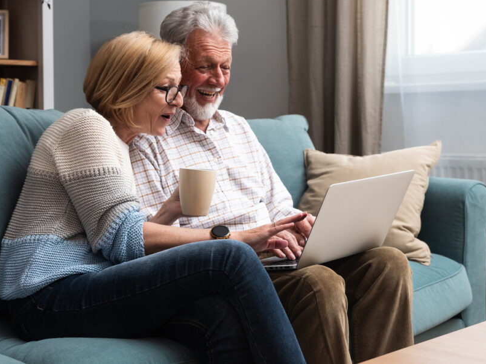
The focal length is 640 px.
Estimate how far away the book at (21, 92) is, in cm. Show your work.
Opposite edges: (22, 81), (19, 107)
Physical size ≈ 13.2 cm
Size in pixels = √((22 − 19)² + (107 − 81)²) = 26 px
Depth = focal length × physical size ÷ size in pixels = 640 × 13.2 ÷ 26 = 324.9 cm
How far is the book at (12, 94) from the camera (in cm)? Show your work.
Opposite edges: (16, 78), (10, 106)
Physical size ≈ 13.8 cm
Size in pixels = √((16 − 10)² + (106 − 78)²) = 29 px
Depth = focal length × physical size ÷ size in pixels = 640 × 13.8 ÷ 29 = 304.6 cm
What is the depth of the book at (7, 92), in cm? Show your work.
Opposite edges: (10, 79), (5, 105)
Physical size ≈ 13.0 cm
Size in pixels = √((10 − 5)² + (105 − 79)²) = 26 px
Depth = focal length × physical size ÷ size in pixels = 640 × 13.0 ÷ 26 = 320.0 cm
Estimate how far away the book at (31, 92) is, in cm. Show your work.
Opposite edges: (31, 80), (30, 108)
Physical size ≈ 14.3 cm
Size in pixels = √((31 − 30)² + (108 − 80)²) = 28 px
Depth = focal length × physical size ÷ size in pixels = 640 × 14.3 ÷ 28 = 326.9 cm
